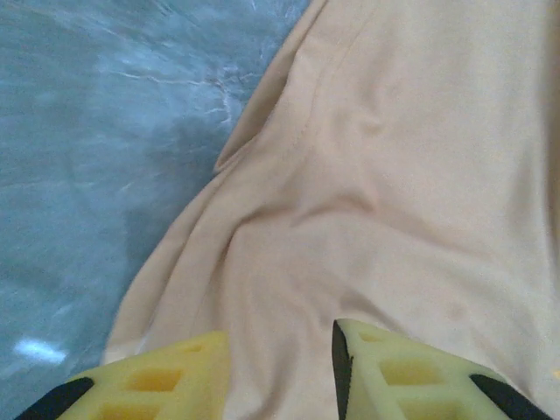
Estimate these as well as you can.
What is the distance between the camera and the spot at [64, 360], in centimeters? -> 13.6 centimeters
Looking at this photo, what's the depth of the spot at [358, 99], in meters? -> 0.146 meters
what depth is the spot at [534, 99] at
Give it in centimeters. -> 16.7 centimeters
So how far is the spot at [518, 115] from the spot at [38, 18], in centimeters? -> 20.6 centimeters
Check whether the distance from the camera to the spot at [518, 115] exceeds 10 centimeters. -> yes
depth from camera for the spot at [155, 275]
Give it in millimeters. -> 139 millimeters
